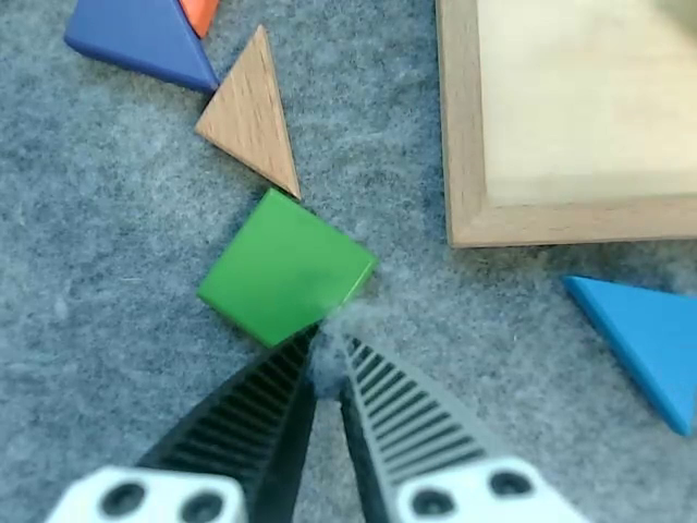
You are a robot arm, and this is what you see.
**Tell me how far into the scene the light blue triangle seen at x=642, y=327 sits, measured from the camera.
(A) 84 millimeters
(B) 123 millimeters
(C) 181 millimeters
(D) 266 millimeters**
(B)

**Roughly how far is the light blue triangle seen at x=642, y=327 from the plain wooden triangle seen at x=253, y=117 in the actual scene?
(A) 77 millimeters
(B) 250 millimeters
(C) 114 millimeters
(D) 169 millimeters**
(C)

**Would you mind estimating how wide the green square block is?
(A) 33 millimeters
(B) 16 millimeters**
(A)

